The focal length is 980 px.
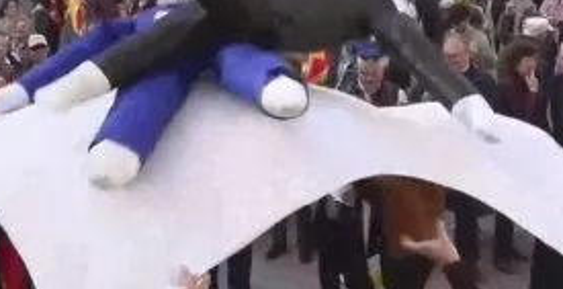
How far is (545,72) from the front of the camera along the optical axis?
806 centimetres

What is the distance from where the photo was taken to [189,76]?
285 centimetres

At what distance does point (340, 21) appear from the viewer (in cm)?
304

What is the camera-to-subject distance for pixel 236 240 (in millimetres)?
2346

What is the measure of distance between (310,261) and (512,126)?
3896 mm

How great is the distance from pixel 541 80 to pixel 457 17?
0.88 m

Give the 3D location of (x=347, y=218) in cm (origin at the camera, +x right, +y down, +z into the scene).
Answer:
(35, 39, 530)

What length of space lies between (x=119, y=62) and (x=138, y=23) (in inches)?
19.6

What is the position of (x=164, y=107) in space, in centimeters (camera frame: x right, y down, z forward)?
(-32, -10, 264)

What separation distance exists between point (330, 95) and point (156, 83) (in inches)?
21.8

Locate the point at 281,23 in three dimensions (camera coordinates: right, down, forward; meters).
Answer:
(0.00, -0.36, 2.93)

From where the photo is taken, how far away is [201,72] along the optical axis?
2.89 meters

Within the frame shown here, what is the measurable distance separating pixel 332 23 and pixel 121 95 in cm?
73

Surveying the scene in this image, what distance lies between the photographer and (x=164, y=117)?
2.62 m

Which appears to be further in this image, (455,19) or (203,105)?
(455,19)

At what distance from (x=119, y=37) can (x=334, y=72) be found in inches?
142

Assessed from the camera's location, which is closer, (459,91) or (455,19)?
(459,91)

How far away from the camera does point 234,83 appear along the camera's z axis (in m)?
2.64

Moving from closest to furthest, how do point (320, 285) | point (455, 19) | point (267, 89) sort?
point (267, 89) < point (320, 285) < point (455, 19)

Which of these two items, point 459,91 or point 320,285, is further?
point 320,285

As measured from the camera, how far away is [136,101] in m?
2.60

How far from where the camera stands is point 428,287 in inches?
249

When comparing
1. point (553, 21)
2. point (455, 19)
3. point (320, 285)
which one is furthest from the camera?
point (553, 21)
